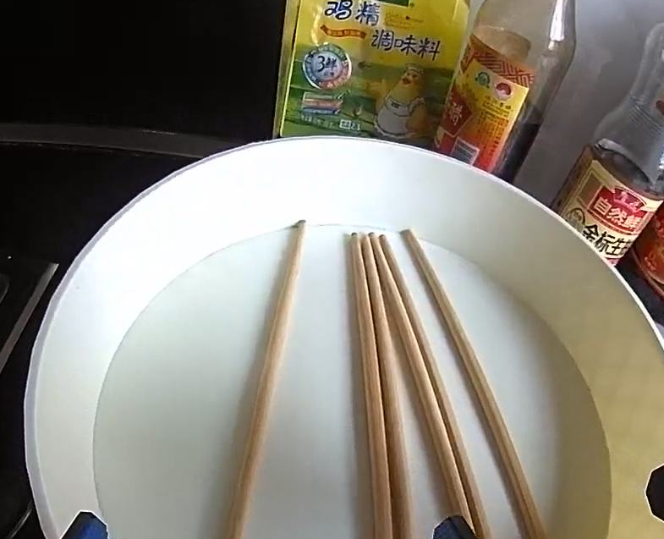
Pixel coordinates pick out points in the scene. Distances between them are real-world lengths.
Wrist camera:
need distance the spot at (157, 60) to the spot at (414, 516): 33.2 cm.
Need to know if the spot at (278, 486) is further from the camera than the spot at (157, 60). Nope.
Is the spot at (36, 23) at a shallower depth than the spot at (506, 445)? Nope.
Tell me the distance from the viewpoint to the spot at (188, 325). 24.8 cm.
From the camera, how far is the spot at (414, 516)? 20.3 cm.
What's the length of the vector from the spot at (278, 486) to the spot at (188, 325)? 9.3 cm.
